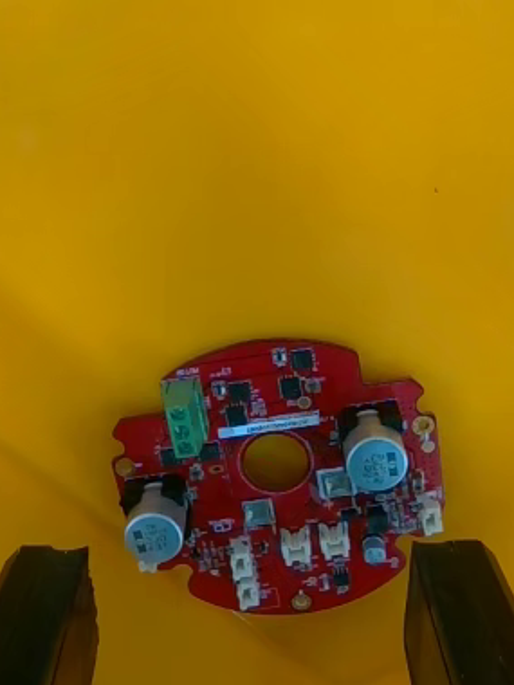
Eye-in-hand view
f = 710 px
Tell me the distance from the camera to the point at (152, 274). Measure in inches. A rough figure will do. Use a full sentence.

The estimated depth of the point at (152, 274) from the camera is 7 inches.

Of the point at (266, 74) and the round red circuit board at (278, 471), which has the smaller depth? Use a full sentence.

Between the point at (266, 74) and the round red circuit board at (278, 471), the one that comes first in depth is the point at (266, 74).

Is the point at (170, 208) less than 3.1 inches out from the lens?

No.

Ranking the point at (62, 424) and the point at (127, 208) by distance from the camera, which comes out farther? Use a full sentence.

Between the point at (62, 424) and the point at (127, 208), the more distant from the lens is the point at (62, 424).

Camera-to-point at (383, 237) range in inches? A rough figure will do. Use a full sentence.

The range from the camera to the point at (383, 237) is 7 inches.

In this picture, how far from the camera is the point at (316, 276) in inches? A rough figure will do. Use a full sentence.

From where the picture was taken, the point at (316, 276) is about 7 inches away.

